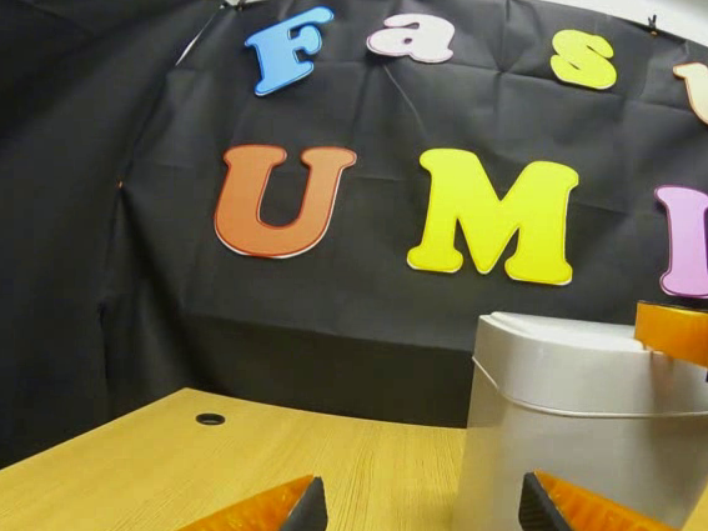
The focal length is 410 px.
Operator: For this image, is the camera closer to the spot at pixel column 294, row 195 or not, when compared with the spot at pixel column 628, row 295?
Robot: no
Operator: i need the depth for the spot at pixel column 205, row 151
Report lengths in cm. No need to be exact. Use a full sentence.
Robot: Measured from the camera, the spot at pixel column 205, row 151 is 86 cm away.
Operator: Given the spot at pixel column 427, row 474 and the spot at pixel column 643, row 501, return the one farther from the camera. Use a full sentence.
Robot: In terms of distance to the camera, between the spot at pixel column 427, row 474 and the spot at pixel column 643, row 501 the larger belongs to the spot at pixel column 427, row 474.
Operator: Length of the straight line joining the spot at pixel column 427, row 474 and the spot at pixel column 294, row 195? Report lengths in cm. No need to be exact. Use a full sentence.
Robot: The spot at pixel column 294, row 195 lies at a distance from the spot at pixel column 427, row 474 of about 65 cm.
